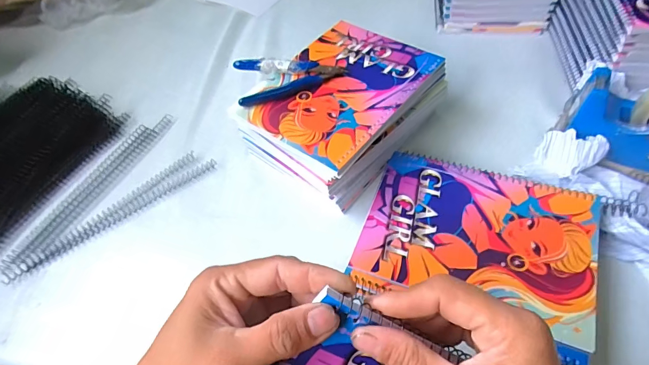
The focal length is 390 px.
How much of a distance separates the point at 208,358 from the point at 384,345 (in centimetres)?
8.2

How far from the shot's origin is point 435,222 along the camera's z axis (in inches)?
14.37

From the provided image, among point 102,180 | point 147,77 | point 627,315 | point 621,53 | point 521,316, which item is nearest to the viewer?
point 521,316

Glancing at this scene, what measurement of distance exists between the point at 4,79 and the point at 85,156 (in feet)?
0.84

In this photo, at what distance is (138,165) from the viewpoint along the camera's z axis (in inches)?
18.80

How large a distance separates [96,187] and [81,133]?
0.293 feet

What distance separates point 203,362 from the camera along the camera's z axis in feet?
0.58

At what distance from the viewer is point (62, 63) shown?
606mm

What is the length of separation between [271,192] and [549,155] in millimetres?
308

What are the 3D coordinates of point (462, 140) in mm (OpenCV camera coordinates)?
(168, -51, 470)

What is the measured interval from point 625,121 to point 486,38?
249 mm

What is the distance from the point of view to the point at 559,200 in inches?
14.35

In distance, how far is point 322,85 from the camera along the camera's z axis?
415mm

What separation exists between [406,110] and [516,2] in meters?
0.31

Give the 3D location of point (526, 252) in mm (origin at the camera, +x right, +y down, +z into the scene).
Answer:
(177, 62, 340)

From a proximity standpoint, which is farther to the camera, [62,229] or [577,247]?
[62,229]

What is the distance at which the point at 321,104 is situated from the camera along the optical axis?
15.72 inches

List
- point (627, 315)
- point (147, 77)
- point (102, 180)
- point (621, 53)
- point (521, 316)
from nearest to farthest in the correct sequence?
point (521, 316) → point (627, 315) → point (621, 53) → point (102, 180) → point (147, 77)

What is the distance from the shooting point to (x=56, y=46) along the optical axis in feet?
2.15

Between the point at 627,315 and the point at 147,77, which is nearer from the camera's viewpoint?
the point at 627,315

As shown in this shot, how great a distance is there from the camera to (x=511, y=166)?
0.43 m

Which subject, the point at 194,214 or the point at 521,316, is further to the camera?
the point at 194,214

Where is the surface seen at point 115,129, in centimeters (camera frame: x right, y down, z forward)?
(-27.7, -7.0, 51.2)
